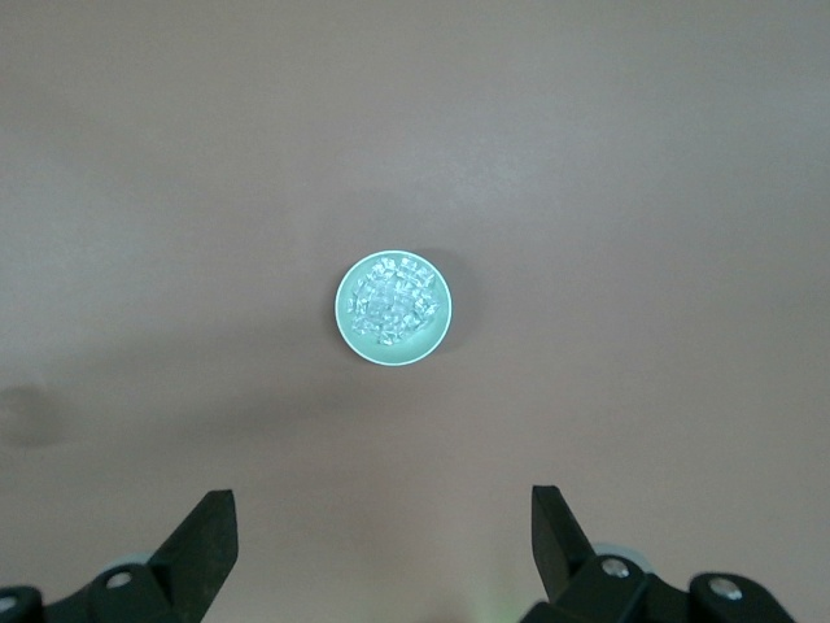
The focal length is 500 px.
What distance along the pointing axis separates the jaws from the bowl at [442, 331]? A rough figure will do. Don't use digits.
Four hundred thirty-five millimetres.
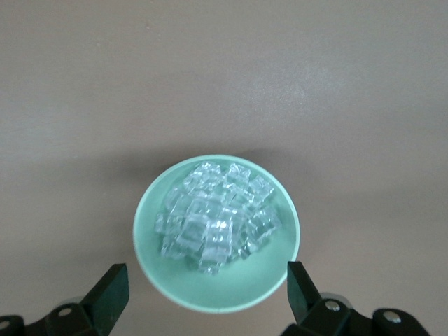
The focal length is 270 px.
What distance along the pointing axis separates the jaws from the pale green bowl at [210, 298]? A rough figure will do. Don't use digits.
Seventy-four millimetres.
